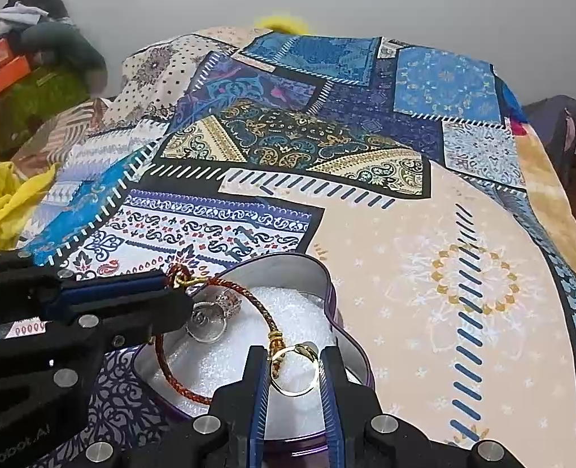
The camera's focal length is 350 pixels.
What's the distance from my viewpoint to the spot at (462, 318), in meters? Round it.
0.16 m.
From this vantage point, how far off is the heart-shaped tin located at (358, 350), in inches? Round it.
5 in.
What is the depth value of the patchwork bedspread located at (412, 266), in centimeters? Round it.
19 cm.
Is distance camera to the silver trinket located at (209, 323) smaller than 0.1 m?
No.
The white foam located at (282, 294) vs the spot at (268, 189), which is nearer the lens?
The white foam located at (282, 294).
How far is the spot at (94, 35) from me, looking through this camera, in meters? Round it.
1.32 m.
